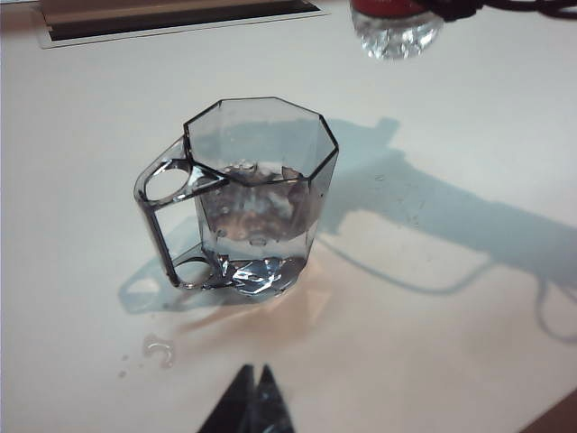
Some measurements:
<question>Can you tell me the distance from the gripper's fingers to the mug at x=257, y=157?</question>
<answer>The mug at x=257, y=157 sits 18.0 cm from the gripper's fingertips.</answer>
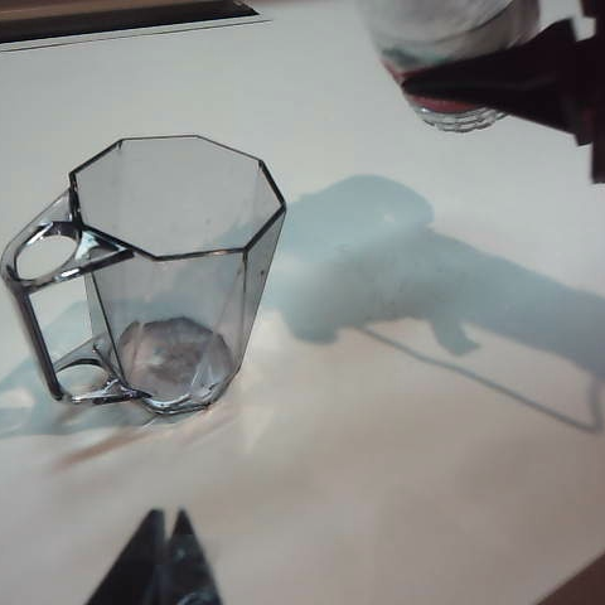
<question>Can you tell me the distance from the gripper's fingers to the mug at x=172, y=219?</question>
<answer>The mug at x=172, y=219 sits 17.9 cm from the gripper's fingertips.</answer>
